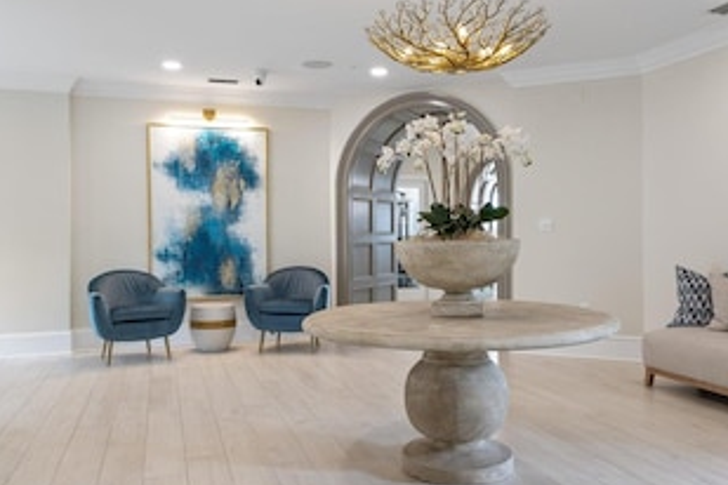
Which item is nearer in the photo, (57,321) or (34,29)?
(34,29)

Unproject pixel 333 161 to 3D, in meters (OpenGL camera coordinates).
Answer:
(-0.32, 0.90, -7.25)

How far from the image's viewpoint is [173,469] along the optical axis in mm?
3292

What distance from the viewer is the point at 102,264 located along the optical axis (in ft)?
21.8

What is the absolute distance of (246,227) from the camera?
7.01 meters

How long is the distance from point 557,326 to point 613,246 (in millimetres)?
3385

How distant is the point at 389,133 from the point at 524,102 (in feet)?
5.60

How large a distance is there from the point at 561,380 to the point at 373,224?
3.13 meters

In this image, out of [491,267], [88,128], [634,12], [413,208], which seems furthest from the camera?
[413,208]

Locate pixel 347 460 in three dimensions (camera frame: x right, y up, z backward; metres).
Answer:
(-0.08, -1.09, -3.37)

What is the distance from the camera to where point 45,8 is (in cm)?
440

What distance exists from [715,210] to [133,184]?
5.30m

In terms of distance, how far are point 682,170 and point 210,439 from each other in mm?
4079

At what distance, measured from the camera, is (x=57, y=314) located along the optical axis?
638cm

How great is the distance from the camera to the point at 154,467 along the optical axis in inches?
131

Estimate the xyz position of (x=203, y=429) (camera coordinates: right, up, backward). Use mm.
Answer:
(-932, -1093, -3947)

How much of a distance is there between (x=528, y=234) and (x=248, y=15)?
324 cm

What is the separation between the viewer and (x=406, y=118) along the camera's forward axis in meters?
7.18

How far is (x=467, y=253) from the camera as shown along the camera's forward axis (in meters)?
2.96

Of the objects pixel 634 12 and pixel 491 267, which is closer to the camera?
pixel 491 267

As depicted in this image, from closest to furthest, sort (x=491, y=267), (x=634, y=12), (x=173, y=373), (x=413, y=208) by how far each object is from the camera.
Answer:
1. (x=491, y=267)
2. (x=634, y=12)
3. (x=173, y=373)
4. (x=413, y=208)

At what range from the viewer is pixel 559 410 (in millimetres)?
4202
